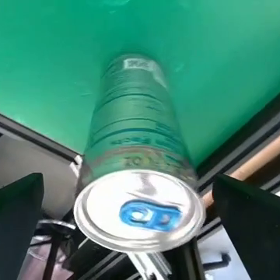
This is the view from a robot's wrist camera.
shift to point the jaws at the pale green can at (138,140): Right 0.3 centimeters / up 2.1 centimeters.
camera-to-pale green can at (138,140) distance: 10.0 centimeters.
